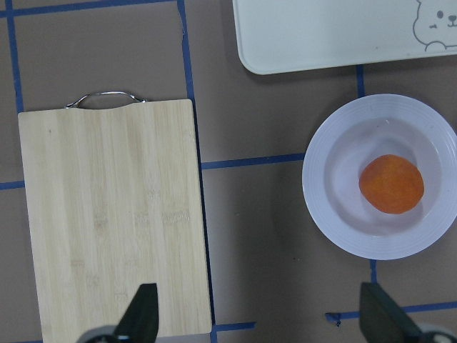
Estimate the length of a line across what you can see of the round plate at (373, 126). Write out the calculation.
Physical size: about 22.0 cm
Opposite edges: (379, 94), (379, 259)
Apparent size = 259 - 94 = 165 px
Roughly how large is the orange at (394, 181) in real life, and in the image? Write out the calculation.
Physical size: about 7.0 cm
Opposite edges: (372, 204), (412, 164)
Apparent size = sqrt((412 - 372)^2 + (204 - 164)^2) = 57 px
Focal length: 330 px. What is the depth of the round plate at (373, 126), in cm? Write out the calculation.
Distance from the camera = focal length * physical size / apparent size = 330 * 22.0 / 165 = 44.0 cm
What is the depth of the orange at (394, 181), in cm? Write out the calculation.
Distance from the camera = focal length * physical size / apparent size = 330 * 7.0 / 57 = 40.5 cm
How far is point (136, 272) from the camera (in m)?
0.465
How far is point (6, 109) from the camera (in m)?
0.463
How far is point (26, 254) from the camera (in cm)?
47.3
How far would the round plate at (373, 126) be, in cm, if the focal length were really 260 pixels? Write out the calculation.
Distance from the camera = focal length * physical size / apparent size = 260 * 22.0 / 165 = 34.7 cm
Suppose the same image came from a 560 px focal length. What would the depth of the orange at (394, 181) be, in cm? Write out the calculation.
Distance from the camera = focal length * physical size / apparent size = 560 * 7.0 / 57 = 68.8 cm
